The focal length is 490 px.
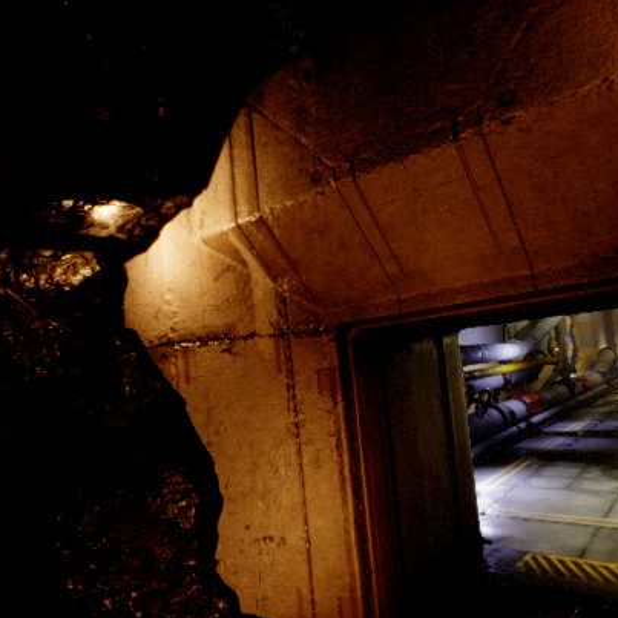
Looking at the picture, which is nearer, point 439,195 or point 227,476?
point 439,195

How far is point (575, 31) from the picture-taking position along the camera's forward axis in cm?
197

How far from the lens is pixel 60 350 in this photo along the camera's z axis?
141 inches

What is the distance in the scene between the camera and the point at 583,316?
25.7 meters

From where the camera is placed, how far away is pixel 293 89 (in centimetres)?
304

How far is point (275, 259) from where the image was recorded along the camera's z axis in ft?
11.2

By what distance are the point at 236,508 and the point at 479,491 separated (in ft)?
17.8

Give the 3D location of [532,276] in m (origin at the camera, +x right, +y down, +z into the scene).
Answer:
(1.21, -0.17, 2.55)

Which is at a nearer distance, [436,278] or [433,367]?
[436,278]

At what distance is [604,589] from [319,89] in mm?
4398

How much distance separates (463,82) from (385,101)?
0.44 m

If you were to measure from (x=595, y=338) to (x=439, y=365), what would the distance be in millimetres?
27684

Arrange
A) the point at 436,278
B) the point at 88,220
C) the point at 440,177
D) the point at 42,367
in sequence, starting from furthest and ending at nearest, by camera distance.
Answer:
1. the point at 42,367
2. the point at 88,220
3. the point at 436,278
4. the point at 440,177

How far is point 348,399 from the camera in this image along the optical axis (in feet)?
11.4

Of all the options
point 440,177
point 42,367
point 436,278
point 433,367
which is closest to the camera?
point 440,177

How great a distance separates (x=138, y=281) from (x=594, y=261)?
3135 millimetres

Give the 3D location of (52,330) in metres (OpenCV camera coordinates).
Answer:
(-1.73, 0.16, 3.54)

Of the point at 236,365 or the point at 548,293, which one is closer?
the point at 548,293

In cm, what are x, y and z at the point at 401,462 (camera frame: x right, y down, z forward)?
(75, 124, 384)

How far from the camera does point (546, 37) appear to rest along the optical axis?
6.71ft

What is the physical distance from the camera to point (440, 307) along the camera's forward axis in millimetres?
2979

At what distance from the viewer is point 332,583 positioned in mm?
3308

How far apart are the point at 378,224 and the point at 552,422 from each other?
42.5 ft
